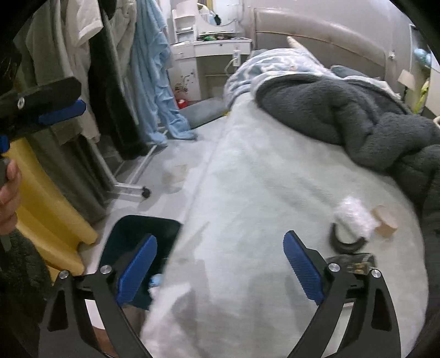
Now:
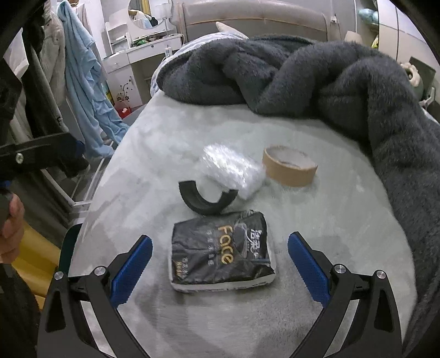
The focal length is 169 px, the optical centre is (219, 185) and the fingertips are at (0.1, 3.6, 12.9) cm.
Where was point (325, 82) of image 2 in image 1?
[408, 153]
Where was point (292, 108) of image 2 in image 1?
[381, 166]
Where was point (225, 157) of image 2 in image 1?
[359, 212]
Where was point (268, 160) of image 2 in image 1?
[376, 217]
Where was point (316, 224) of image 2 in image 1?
[390, 265]
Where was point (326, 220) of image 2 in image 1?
[395, 264]
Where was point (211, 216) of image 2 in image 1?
[346, 254]
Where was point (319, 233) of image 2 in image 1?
[391, 271]
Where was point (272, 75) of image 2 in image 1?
[371, 131]
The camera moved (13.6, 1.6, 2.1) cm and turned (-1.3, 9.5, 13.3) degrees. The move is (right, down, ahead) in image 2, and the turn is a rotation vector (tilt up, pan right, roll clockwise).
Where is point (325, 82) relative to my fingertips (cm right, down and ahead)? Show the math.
In image 1: (408, 153)
Lens distortion: too large to triangulate
Depth: about 18.1 cm
Right of the camera: about 16.0 cm
Down from the camera: about -15.6 cm
From the fingertips = (right, down, depth) - fingertips = (16.0, -15.6, 18.1) - (0.1, 3.6, 12.9) = (15.9, -19.2, 5.2) cm
Between the fingers? no
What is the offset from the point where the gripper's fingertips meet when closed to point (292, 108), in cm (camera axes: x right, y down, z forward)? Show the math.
In image 1: (381, 166)
Lens distortion: too large to triangulate
Depth: about 23.3 cm
Right of the camera: about 11.7 cm
Down from the camera: about -12.4 cm
From the fingertips = (right, down, depth) - fingertips = (11.7, -12.4, 23.3) - (0.1, 3.6, 12.9) = (11.6, -16.0, 10.4) cm
Between the fingers? no
